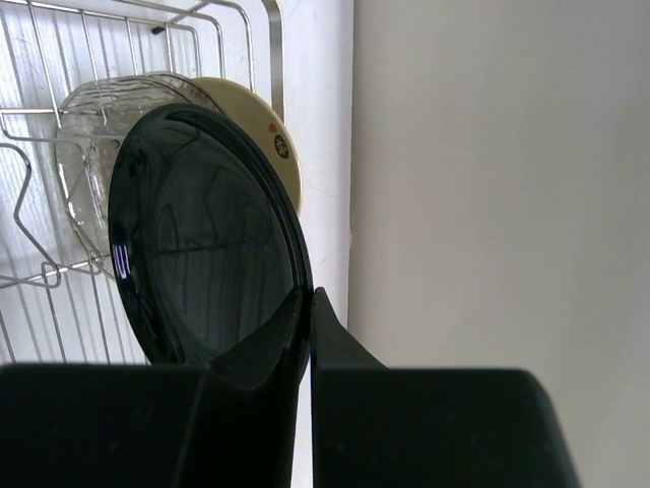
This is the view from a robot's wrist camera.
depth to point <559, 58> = 15.9 inches
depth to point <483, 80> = 17.9 inches
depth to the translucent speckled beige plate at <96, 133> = 12.1 inches
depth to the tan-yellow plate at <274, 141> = 11.3 inches
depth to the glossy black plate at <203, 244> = 6.9 inches
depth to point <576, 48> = 15.5 inches
